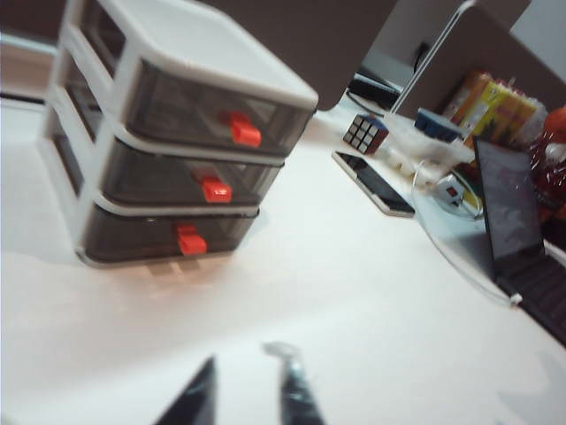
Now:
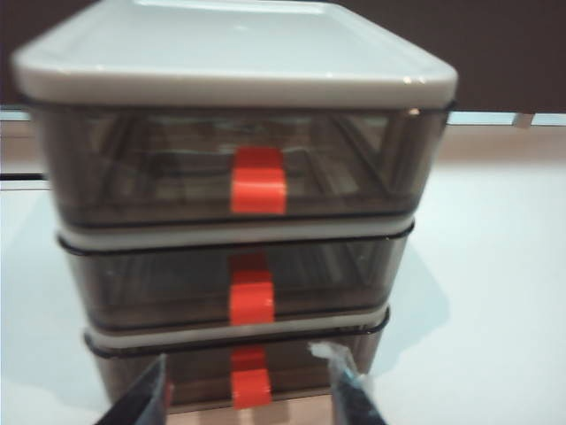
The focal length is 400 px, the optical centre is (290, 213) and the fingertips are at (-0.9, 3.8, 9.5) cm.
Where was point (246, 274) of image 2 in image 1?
[208, 178]
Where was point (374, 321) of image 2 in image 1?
[254, 212]
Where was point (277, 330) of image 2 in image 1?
[211, 212]
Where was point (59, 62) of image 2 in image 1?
[162, 47]
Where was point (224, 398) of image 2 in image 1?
[162, 256]
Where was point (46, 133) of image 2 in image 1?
[136, 80]
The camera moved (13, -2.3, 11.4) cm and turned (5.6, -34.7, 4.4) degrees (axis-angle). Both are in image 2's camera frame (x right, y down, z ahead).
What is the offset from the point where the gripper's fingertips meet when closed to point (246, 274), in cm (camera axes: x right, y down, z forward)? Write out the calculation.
In image 1: (208, 178)
Lens distortion: small
With the camera's turn undone = (208, 178) rotated by (-5.6, 34.7, -4.4) degrees = (459, 214)
Disparity in x = 459 − 246 = 213 px
Pixels from centre = 459 − 290 = 169 px
Depth = (focal length × move right − pixels from centre × move ahead) ÷ disparity = (400 × 13 − 169 × 11.4) ÷ 213 = (5200 − 1926.6) ÷ 213 = 3273.4 ÷ 213 = 15.4 cm
Right of the camera = (x − centre x) × depth ÷ focal length = (246 − 290) × 15.4 ÷ 400 = -1.7 cm
Down from the camera = (y − centre y) × depth ÷ focal length = (274 − 213) × 15.4 ÷ 400 = 2.3 cm
Offset = (right, down, depth) − fingertips = (-1.7, 2.3, 15.4) − (-0.9, 3.8, 9.5) = (-0.8, -1.5, 5.9) cm
Between the fingers? no
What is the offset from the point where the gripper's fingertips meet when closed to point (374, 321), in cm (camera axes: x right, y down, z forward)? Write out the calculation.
In image 1: (254, 212)
Lens distortion: small
With the camera's turn undone = (254, 212) rotated by (-5.6, 34.7, -4.4) degrees = (519, 248)
Disparity in x = 519 − 374 = 145 px
Pixels from centre = 519 − 290 = 229 px
Depth = (focal length × move right − pixels from centre × move ahead) ÷ disparity = (400 × 13 − 229 × 11.4) ÷ 145 = (5200 − 2610.6) ÷ 145 = 2589.4 ÷ 145 = 17.9 cm
Right of the camera = (x − centre x) × depth ÷ focal length = (374 − 290) × 17.9 ÷ 400 = 3.8 cm
Down from the camera = (y − centre y) × depth ÷ focal length = (321 − 213) × 17.9 ÷ 400 = 4.8 cm
Offset = (right, down, depth) − fingertips = (3.8, 4.8, 17.9) − (-0.9, 3.8, 9.5) = (4.7, 1.0, 8.4) cm
Between the fingers? no
